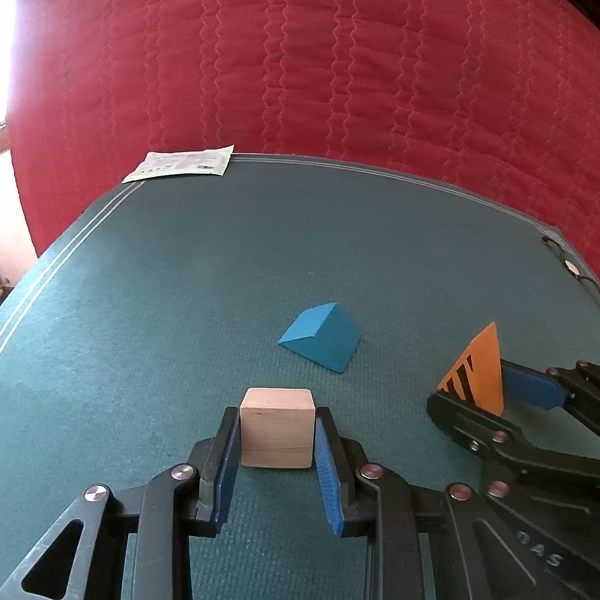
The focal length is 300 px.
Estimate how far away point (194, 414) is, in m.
0.14
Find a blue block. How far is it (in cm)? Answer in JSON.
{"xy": [322, 333], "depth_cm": 14.7}
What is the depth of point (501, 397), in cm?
12.8
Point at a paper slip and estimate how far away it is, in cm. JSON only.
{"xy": [207, 161], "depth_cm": 34.9}
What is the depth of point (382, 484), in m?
0.07
